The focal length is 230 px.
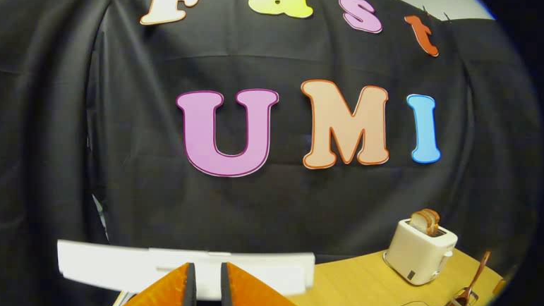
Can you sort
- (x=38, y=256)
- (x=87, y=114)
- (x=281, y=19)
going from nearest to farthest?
(x=38, y=256) → (x=87, y=114) → (x=281, y=19)

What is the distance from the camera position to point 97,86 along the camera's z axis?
511 mm

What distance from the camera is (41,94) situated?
31.6 cm

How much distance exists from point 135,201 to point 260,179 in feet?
1.252

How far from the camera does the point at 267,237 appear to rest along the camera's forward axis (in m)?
0.659

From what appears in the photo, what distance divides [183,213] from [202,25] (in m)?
0.706

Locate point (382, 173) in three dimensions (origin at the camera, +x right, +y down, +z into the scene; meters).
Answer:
(0.381, 0.071, 0.704)

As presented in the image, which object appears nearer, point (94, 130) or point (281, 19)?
point (94, 130)

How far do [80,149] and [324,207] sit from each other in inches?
29.96

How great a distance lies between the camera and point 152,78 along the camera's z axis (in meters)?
0.592

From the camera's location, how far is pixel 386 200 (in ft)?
2.350

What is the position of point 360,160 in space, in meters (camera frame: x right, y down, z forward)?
(0.285, 0.022, 0.686)

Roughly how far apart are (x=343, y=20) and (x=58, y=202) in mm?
1136

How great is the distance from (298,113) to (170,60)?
0.441m

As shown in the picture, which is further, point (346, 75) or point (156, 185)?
point (346, 75)

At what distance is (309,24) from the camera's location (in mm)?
654

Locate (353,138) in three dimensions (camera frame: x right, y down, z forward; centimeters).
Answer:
(25.9, -5.2, 67.5)

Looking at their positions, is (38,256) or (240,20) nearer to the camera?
(38,256)

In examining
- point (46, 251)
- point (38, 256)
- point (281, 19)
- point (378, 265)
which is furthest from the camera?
point (281, 19)

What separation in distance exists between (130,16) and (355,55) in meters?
0.810

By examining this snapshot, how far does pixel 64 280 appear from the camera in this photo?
0.326 metres

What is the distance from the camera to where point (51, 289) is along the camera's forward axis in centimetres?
26.2

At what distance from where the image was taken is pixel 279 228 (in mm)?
663
